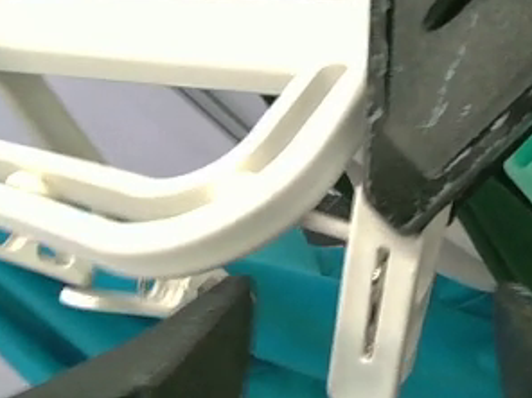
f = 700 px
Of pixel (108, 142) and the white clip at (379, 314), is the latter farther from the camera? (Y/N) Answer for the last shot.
N.

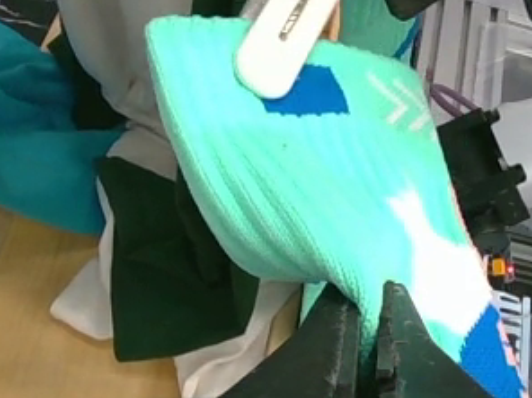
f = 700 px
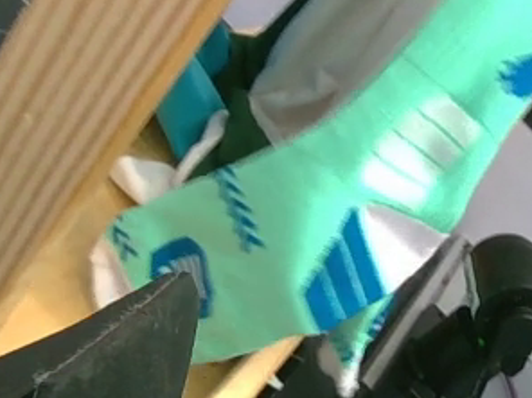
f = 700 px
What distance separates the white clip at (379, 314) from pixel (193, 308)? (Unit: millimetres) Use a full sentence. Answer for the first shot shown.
A straight line from the white clip at (379, 314) to pixel (193, 308) would be 37 millimeters long.

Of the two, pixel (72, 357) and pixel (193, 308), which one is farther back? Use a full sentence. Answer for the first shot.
Between pixel (72, 357) and pixel (193, 308), the more distant from the lens is pixel (72, 357).

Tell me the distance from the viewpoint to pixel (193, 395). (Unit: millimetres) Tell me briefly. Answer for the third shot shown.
Measured from the camera, pixel (193, 395) is 398 millimeters away.

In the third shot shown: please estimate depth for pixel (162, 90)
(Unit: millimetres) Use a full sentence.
Seen from the camera, pixel (162, 90) lies at a depth of 225 millimeters.

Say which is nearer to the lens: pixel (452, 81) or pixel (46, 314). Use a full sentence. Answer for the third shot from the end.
Of the two, pixel (452, 81) and pixel (46, 314), the one nearest the camera is pixel (452, 81).

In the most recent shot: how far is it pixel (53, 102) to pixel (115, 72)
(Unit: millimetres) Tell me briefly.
The 3D distance between pixel (53, 102) and pixel (115, 72) comes to 26 millimeters.

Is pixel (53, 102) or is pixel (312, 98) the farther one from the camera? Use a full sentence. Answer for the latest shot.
Comparing pixel (53, 102) with pixel (312, 98), the object at greater depth is pixel (312, 98).

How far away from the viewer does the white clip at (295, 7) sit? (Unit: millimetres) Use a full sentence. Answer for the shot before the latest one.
The photo places the white clip at (295, 7) at a depth of 158 millimeters.

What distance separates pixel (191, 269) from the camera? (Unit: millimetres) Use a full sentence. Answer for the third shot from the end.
From where the picture was taken, pixel (191, 269) is about 151 millimeters away.

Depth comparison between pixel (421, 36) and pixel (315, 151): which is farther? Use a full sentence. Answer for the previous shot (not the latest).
Depth comparison of pixel (421, 36) and pixel (315, 151): the farther is pixel (421, 36).

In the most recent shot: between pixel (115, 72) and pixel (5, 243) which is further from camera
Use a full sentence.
When pixel (115, 72) and pixel (5, 243) are compared by camera distance, the farther is pixel (5, 243).

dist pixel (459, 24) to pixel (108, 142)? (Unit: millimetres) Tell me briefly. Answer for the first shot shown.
The distance from pixel (459, 24) to pixel (108, 142) is 791 millimeters.

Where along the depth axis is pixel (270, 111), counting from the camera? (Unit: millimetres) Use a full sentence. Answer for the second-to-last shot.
From where the picture was taken, pixel (270, 111) is about 146 millimeters away.

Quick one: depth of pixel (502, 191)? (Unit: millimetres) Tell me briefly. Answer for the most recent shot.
The depth of pixel (502, 191) is 815 millimeters.

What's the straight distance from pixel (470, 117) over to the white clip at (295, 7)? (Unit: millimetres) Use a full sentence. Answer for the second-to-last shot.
From pixel (470, 117) to the white clip at (295, 7) it is 334 millimeters.

